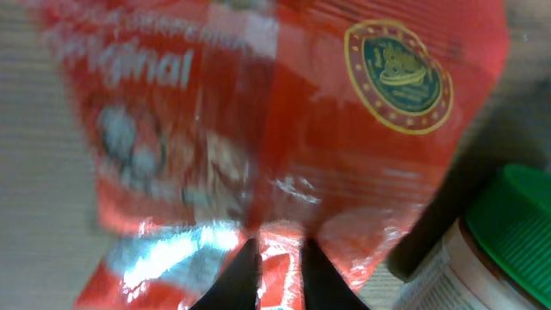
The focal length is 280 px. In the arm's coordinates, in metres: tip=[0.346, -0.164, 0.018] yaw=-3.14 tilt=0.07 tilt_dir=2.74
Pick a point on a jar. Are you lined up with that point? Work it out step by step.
Jar: at (483, 270)
Where the gripper would land: (272, 220)
Offset right in the picture ≈ 0.067 m
Offset up in the picture ≈ 0.000 m
Picture right, in the arm's axes = (cos(yaw), sin(yaw)) = (cos(-3.14), sin(-3.14)) = (-1.000, -0.002)
Picture up, in the arm's axes = (-sin(yaw), cos(yaw)) = (0.002, -1.000)
Move = offset right × picture right + offset up × picture up = 0.067 × (-1.000, -0.002) + 0.000 × (0.002, -1.000) = (-0.067, 0.000) m
Goal = tip + move = (0.346, -0.164) + (-0.067, 0.000) = (0.279, -0.164) m
Distance to move = √((-0.067)² + 0.000²) = 0.067 m
Lined up (within 0.02 m)? 0.067 ≥ 0.02, so no
